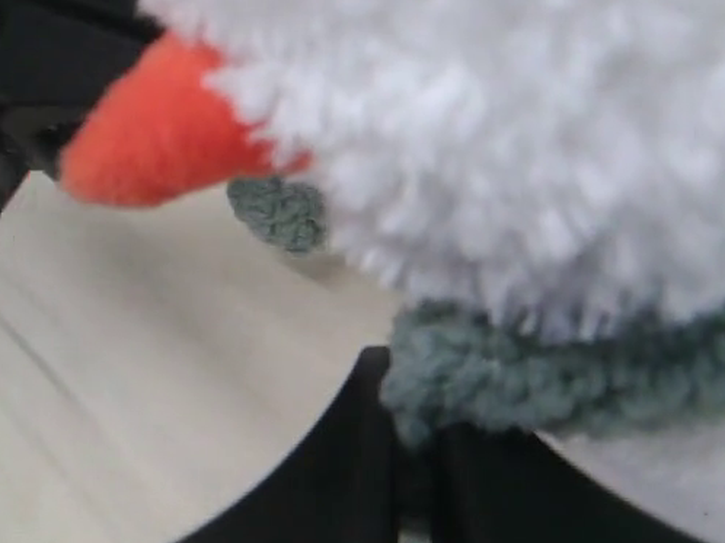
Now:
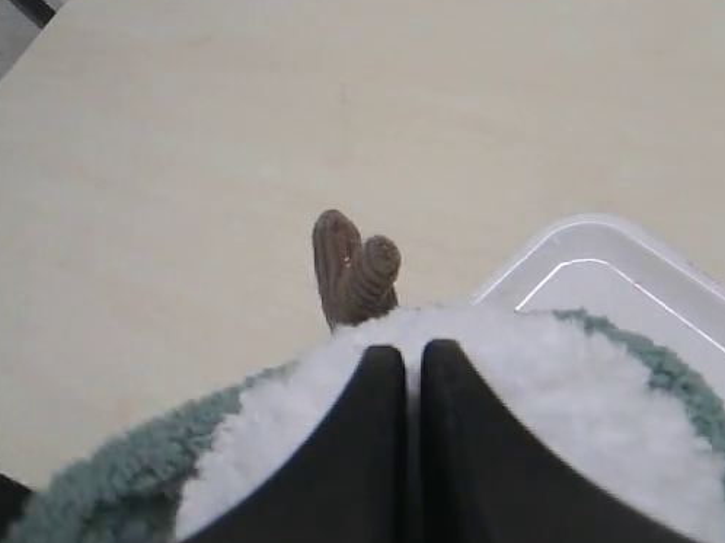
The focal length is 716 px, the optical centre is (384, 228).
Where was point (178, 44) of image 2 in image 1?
out of view
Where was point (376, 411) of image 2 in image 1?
on the gripper
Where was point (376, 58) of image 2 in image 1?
out of view
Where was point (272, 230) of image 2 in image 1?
out of view
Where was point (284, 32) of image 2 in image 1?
out of view
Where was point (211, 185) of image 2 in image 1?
out of view
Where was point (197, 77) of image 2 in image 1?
out of view
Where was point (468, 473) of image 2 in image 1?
on the gripper
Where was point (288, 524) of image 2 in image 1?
on the gripper
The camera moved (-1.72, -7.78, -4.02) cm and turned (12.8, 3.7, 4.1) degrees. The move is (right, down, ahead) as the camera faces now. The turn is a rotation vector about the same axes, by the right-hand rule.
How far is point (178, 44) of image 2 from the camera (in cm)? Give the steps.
Same point in image 1: out of view, so can't triangulate
Estimated depth: about 59.9 cm
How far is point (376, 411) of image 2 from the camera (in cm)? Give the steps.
Same point in image 1: it moves with the camera, so can't triangulate
Estimated depth: about 9.2 cm
